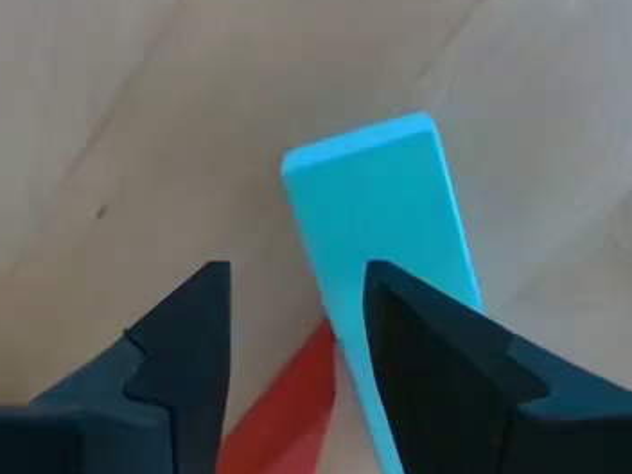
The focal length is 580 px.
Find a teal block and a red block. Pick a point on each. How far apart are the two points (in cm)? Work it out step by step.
Teal block: at (385, 227), depth ~ 11.7 cm
Red block: at (282, 417), depth ~ 16.0 cm
Gap in the image plane ~ 5.8 cm
Depth gap = 16.0 - 11.7 = 4.3 cm
Straight-line distance = sqrt(gap in the image plane**2 + depth gap**2) = sqrt(5.8**2 + 4.3**2) = 7.2 cm
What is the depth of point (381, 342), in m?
0.09
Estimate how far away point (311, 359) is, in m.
0.15
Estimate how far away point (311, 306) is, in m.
0.15
